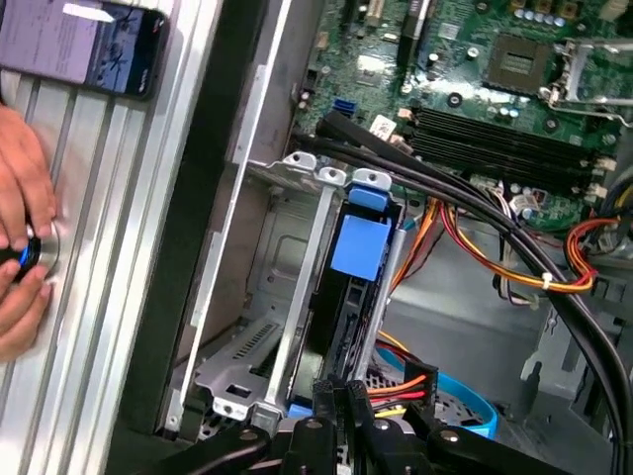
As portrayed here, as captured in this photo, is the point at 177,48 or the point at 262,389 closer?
the point at 262,389

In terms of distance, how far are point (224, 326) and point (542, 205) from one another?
259 mm

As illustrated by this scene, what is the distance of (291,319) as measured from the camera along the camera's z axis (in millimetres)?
188

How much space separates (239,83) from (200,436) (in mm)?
160

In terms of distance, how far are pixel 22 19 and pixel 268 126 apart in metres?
0.28

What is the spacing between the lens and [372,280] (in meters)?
0.18

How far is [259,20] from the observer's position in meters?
0.17

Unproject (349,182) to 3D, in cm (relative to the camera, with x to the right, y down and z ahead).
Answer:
(1.5, -2.7, 18.1)

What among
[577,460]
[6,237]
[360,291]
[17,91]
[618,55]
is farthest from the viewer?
[17,91]

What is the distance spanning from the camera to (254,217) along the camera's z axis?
304mm

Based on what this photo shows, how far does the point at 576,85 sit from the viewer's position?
29.1cm

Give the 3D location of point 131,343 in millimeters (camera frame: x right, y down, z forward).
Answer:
(-174, 96, 364)

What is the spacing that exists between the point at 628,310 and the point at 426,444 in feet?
0.67

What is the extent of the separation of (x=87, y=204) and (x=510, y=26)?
39.7 cm

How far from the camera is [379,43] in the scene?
1.032 feet

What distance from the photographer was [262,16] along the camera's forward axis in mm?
167

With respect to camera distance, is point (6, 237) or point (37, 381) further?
point (37, 381)

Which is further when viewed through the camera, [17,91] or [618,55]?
[17,91]

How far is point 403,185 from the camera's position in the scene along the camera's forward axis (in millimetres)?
245

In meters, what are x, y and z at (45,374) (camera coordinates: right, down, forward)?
(-0.262, 0.128, 0.374)

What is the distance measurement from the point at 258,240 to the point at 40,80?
0.27 metres

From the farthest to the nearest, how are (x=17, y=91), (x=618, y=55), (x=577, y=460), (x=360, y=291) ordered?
(x=17, y=91)
(x=618, y=55)
(x=577, y=460)
(x=360, y=291)

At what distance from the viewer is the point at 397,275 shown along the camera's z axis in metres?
0.26
